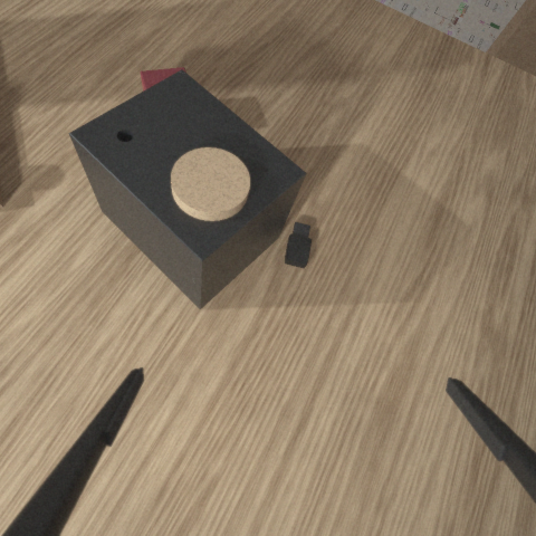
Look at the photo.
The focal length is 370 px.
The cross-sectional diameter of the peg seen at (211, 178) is 40 mm.
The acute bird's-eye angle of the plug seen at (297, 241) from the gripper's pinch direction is 80°.
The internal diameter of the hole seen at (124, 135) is 9 mm.
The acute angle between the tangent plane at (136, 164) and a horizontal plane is 0°.
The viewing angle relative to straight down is 26°.
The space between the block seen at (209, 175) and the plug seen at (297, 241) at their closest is 7 mm.
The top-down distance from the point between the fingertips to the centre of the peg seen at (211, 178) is 107 mm.
